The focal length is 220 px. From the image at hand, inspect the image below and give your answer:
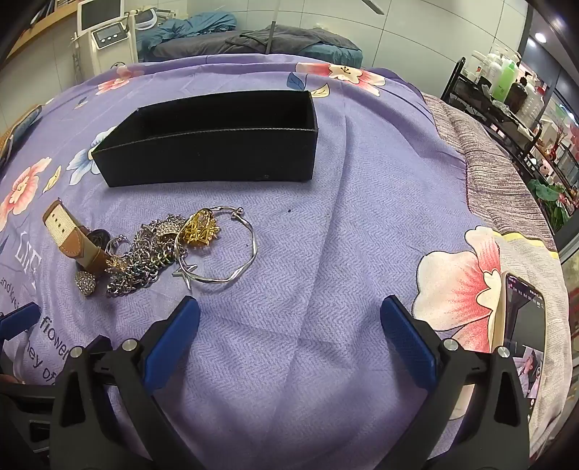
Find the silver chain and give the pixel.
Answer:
(144, 256)

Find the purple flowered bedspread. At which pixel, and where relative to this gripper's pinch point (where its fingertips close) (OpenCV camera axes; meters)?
[362,202], offset (0.048, -0.058, 0.014)

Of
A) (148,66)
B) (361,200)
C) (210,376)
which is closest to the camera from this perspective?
(210,376)

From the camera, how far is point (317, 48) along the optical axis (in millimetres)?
630

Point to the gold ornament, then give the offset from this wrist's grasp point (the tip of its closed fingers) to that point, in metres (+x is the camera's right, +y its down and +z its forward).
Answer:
(201, 225), offset (-0.053, -0.041, -0.003)

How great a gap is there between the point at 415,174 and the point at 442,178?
56 mm

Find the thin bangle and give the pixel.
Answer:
[231,249]

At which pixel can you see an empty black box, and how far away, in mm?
[216,141], 133 mm

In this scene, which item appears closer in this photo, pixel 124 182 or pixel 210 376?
pixel 210 376

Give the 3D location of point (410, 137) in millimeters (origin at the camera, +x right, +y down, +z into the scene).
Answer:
(152, -120, 229)

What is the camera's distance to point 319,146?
18.9cm

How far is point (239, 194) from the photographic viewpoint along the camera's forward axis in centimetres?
15.3

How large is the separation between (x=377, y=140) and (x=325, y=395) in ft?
0.736

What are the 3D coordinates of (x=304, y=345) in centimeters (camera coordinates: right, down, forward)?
(0.7, 5.1, 9.3)

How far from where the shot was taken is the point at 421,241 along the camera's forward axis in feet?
0.427

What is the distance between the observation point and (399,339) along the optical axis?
82 mm

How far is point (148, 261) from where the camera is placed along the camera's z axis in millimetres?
114

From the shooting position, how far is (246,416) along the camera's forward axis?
0.236ft

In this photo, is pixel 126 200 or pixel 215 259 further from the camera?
pixel 126 200

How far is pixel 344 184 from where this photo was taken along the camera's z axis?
0.153 meters

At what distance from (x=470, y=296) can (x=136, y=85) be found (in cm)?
66.4

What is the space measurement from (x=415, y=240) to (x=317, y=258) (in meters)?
0.069
